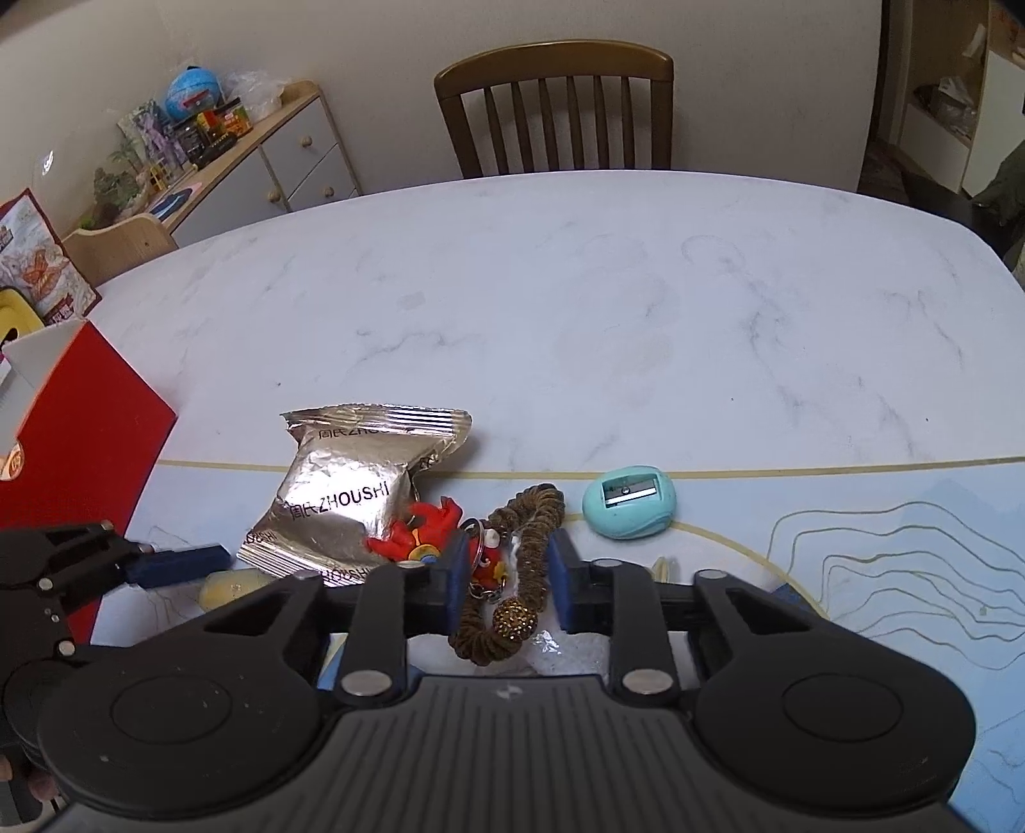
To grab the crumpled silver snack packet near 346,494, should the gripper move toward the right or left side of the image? Left
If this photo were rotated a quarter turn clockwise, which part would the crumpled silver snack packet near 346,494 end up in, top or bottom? Top
